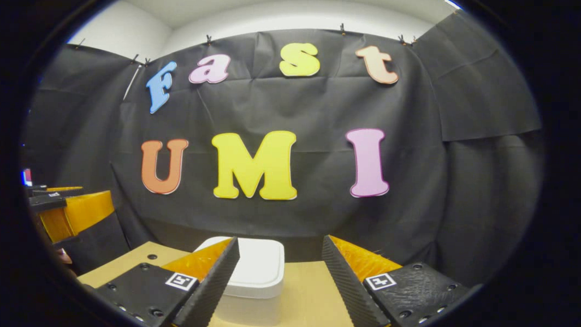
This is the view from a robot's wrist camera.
Is the surface at (262, 51) farther from the camera than the surface at (404, 219), or is it the other way around?
Options: the surface at (404, 219) | the surface at (262, 51)
the surface at (262, 51)
Find the real distance, not the image one, between the surface at (287, 229) and the surface at (258, 176).
Options: 161mm | 267mm
267mm
dist the surface at (243, 208) to the surface at (262, 51)?
Options: 869mm | 405mm | 189mm | 88mm
869mm
Would the surface at (287, 229) be more than 400mm from the camera in this shot?
Options: No | Yes
Yes
Roughly how far is the surface at (391, 75) from the surface at (404, 219) in the actual scene?
Options: 376mm | 752mm
752mm
Does the surface at (391, 75) appear deeper in the image than the surface at (265, 40)?
Options: No | Yes
No
Tell me the distance from the viewpoint to the surface at (243, 208).
Options: 664mm | 1137mm
664mm
